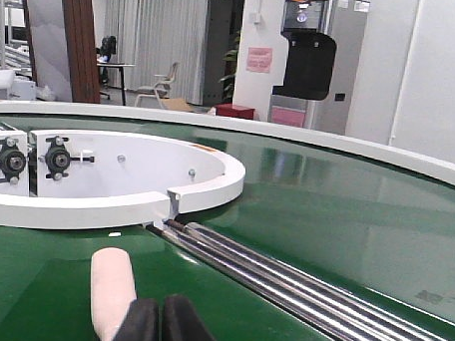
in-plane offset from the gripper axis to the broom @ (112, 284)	Left: 0.036 m; down: 0.141 m.
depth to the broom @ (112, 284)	0.423 m.
